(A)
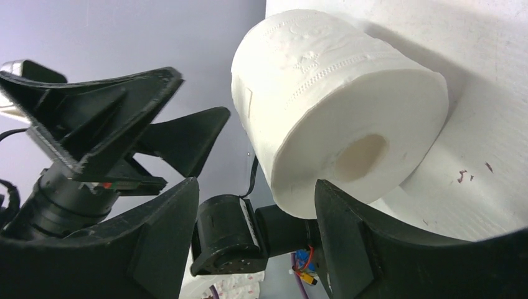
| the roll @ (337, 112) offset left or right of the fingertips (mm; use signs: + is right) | 38 |
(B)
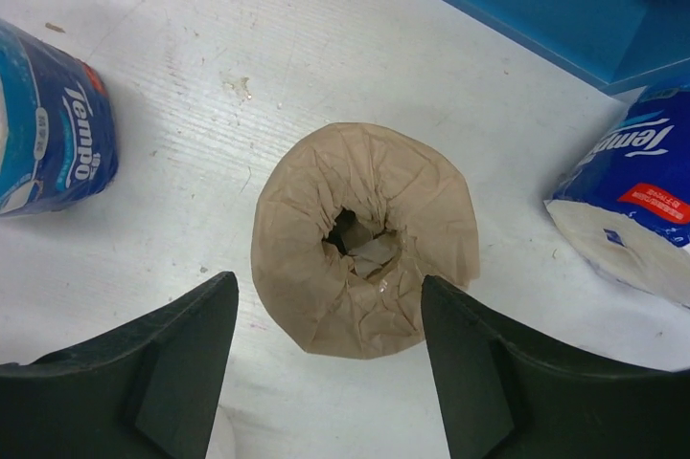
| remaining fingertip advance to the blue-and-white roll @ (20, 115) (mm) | 72 |
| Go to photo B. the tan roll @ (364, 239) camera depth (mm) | 205 |
